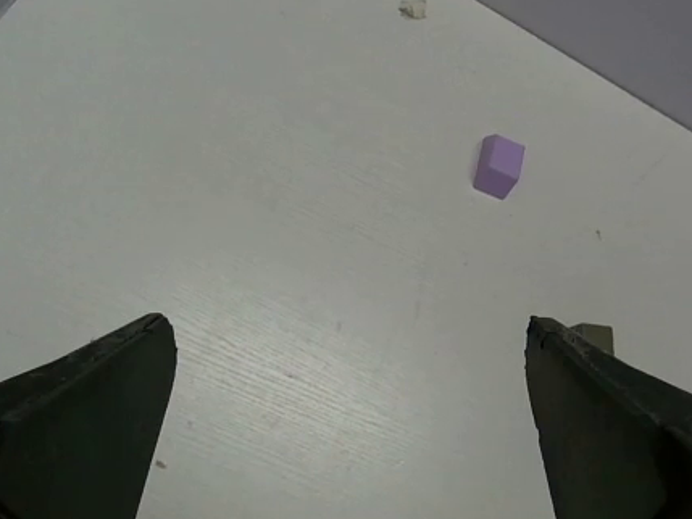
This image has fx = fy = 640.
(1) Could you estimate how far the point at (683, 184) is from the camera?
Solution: 0.610 m
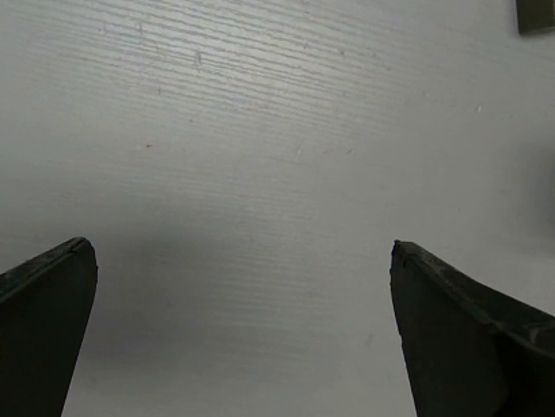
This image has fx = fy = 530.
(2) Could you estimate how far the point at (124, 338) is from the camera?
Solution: 0.291 m
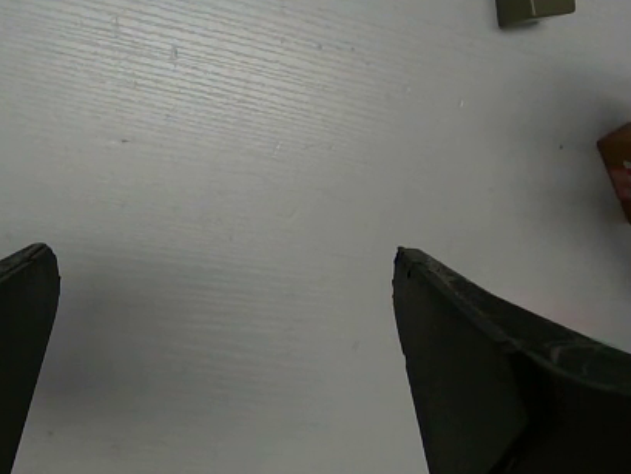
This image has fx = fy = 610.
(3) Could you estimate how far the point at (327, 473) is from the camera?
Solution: 0.362 m
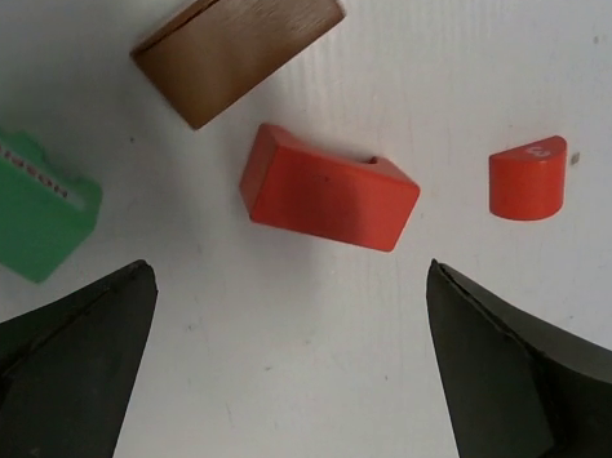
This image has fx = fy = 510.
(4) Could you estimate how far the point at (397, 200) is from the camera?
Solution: 0.192 m
